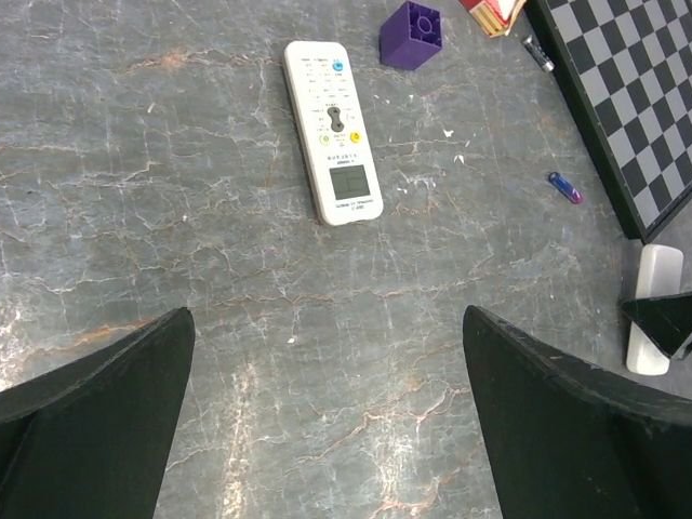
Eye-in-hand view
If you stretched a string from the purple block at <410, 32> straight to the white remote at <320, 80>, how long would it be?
0.085 metres
